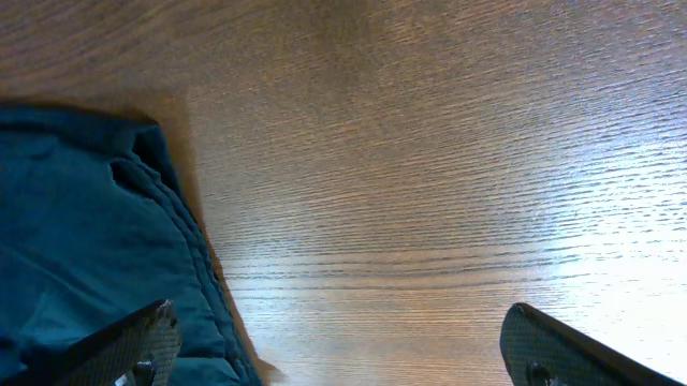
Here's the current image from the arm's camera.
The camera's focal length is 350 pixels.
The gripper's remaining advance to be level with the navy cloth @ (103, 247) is 14.7 cm.
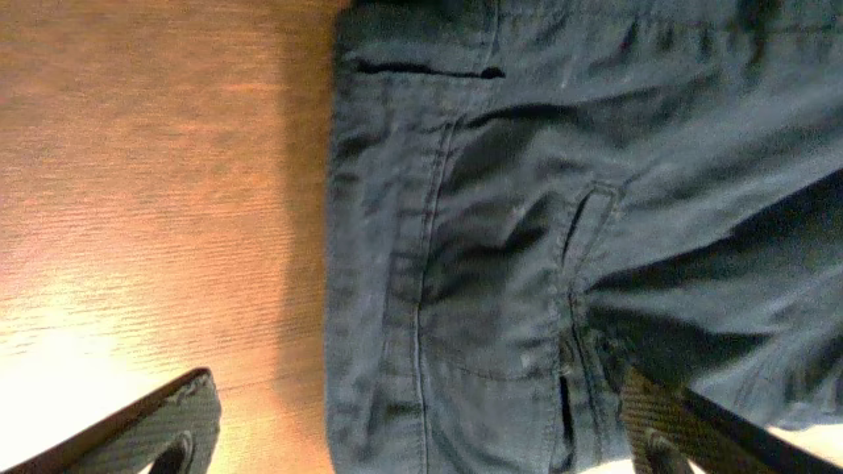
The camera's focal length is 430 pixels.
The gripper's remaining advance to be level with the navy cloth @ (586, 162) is 9.5 cm.
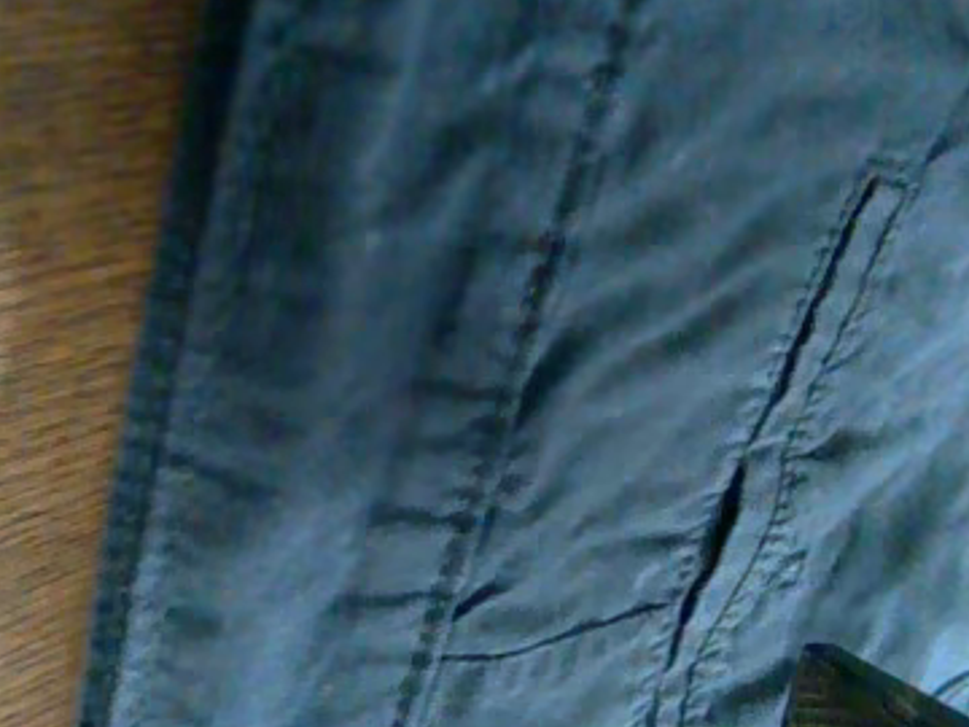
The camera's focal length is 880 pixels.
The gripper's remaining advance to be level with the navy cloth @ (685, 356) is 6.2 cm.
